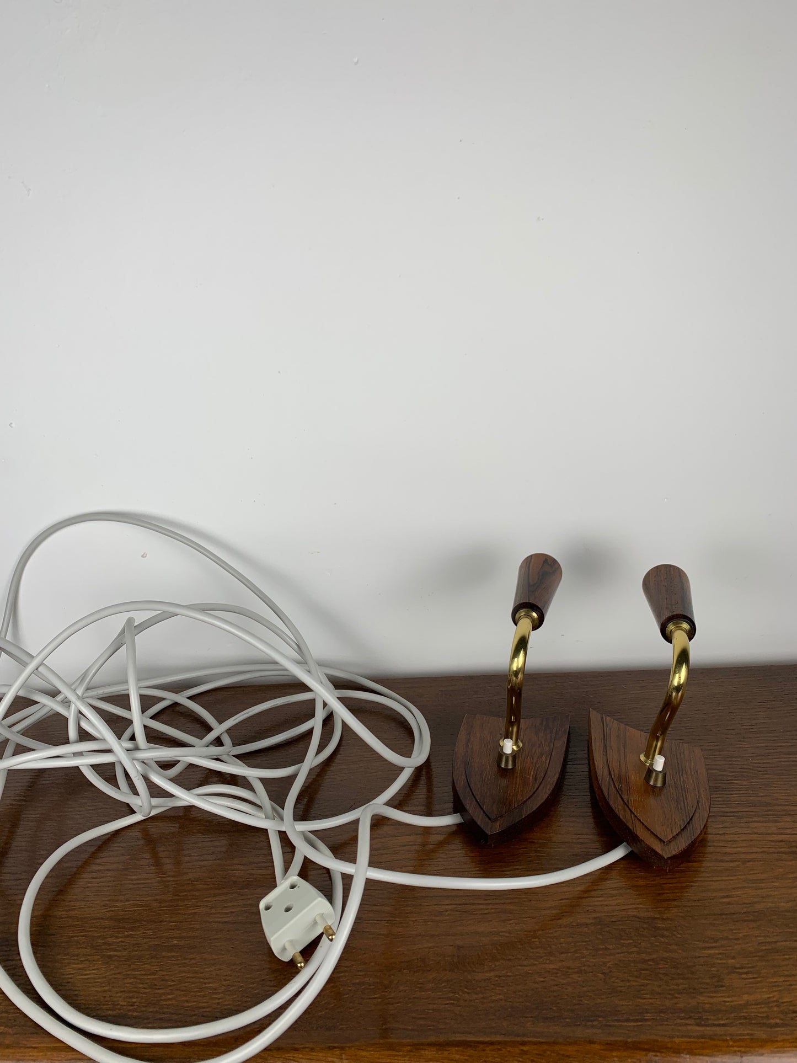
The white electrical plug at pixel [295, 917] measures 4 cm across.
From where the picture was taken, the white electrical plug at pixel [295, 917] is about 51 cm away.
